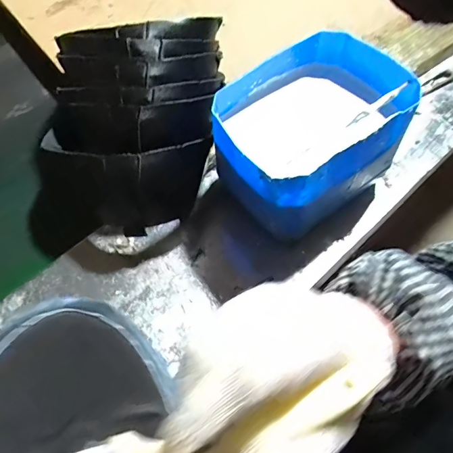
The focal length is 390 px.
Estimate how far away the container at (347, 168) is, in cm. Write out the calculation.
Opposite edges: (228, 189), (396, 61)
Physical span ≈ 23.6 cm
Span in the image = √((396 - 228)² + (189 - 61)²) = 211 px
Distance from the camera = focal length × physical span / span in the image = 390 × 23.6 / 211 = 43.6 cm
